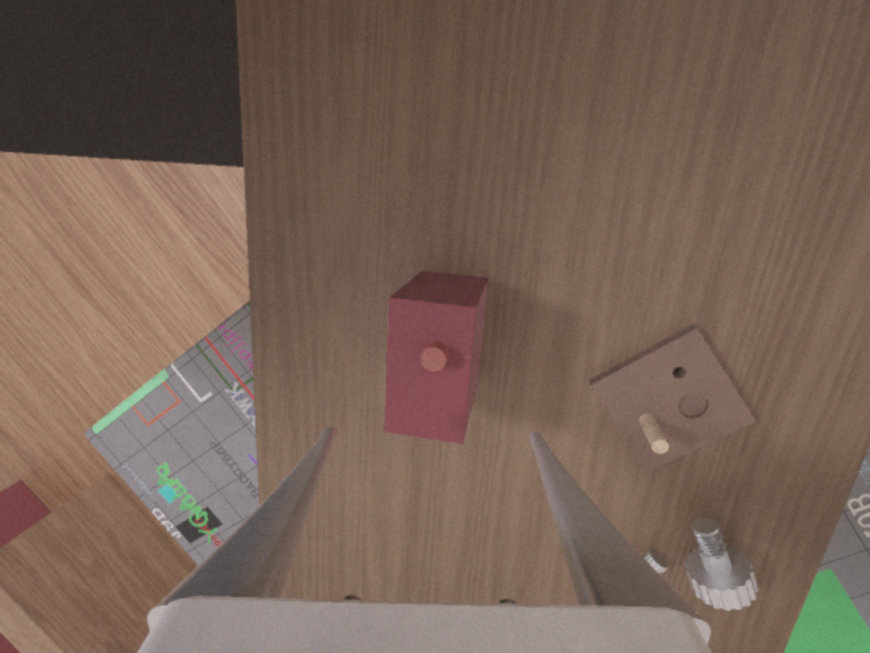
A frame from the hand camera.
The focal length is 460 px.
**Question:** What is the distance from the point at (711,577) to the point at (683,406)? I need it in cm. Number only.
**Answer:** 11.2

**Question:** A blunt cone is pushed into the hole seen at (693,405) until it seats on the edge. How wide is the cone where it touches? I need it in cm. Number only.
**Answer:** 1.7

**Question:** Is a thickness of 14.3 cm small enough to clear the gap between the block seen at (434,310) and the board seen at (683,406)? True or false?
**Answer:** False.

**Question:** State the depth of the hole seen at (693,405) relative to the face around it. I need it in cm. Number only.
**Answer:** 0.4

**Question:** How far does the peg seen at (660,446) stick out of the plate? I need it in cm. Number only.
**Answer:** 3.2

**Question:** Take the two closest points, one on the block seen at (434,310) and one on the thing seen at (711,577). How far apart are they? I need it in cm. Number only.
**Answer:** 16.2

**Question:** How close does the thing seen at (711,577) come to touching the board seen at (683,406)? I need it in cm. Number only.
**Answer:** 4.2

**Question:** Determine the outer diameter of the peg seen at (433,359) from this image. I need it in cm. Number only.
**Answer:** 1.2

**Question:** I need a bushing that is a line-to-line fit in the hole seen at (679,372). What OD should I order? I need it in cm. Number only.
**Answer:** 0.8

